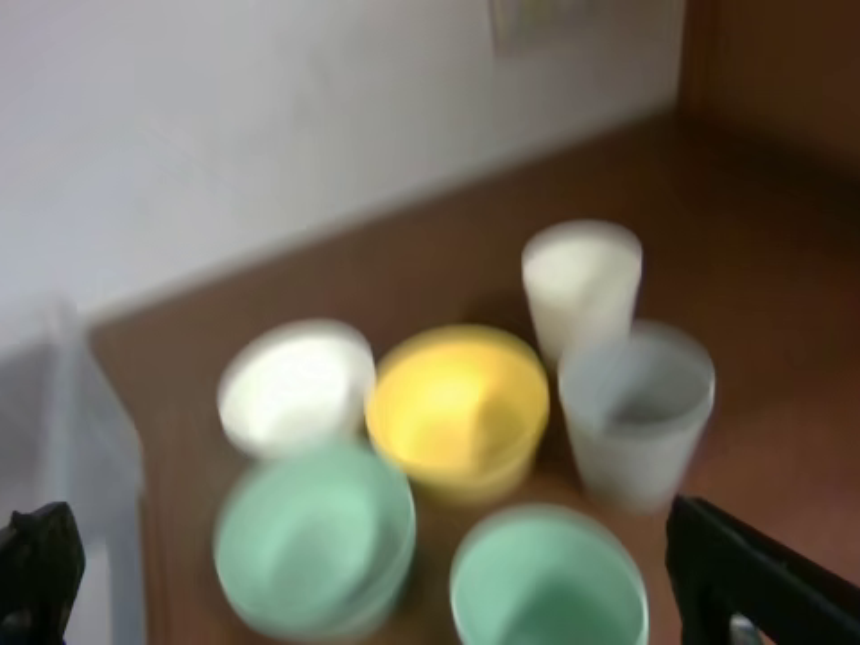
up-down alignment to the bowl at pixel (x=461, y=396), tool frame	down 0.159 metres
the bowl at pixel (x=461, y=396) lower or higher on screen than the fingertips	higher
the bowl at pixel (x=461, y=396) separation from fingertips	0.346 metres
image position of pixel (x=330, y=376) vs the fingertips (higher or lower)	higher
